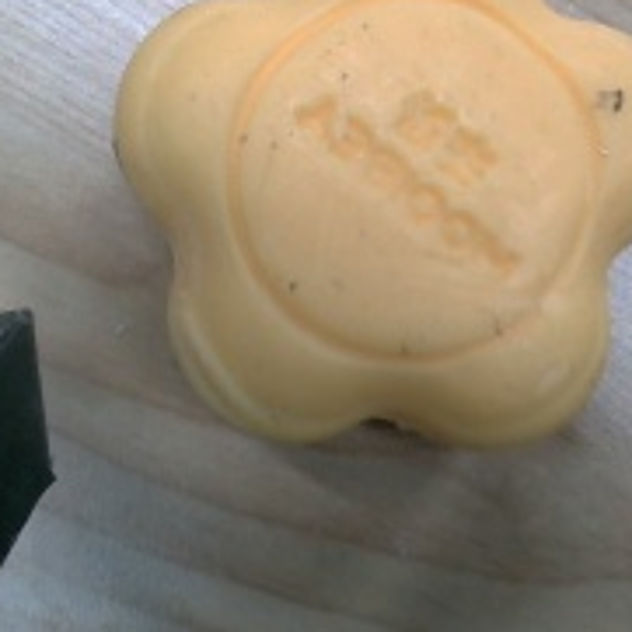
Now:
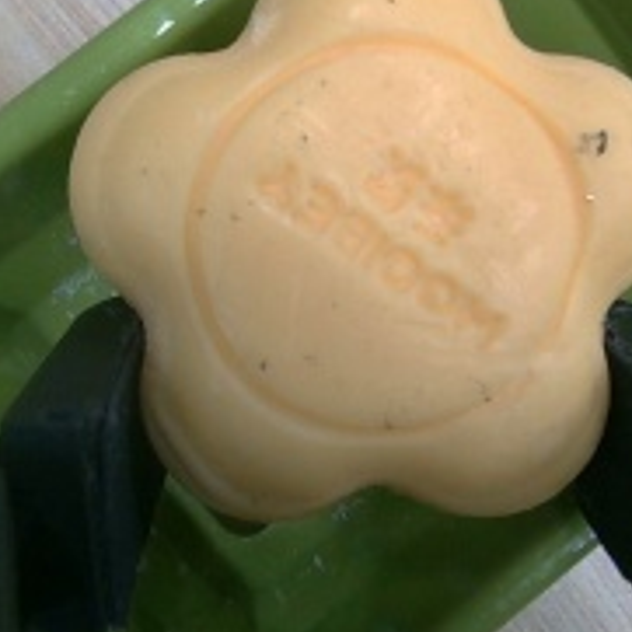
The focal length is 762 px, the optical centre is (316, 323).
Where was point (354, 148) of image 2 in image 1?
moved
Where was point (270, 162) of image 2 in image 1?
moved
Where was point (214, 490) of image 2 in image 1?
on the gripper
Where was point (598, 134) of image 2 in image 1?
moved
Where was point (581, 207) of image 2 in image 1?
moved
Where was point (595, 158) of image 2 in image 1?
moved
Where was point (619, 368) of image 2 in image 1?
on the gripper
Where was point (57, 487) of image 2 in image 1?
on the gripper
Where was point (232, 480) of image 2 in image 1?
on the gripper
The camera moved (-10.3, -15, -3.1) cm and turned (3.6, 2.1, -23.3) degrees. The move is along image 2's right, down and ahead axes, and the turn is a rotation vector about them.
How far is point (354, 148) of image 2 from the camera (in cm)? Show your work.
Same point in image 1: it moved, so can't triangulate
Estimated depth ≈ 6.6 cm
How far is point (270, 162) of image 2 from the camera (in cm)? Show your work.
Same point in image 1: it moved, so can't triangulate
Estimated depth ≈ 6.7 cm
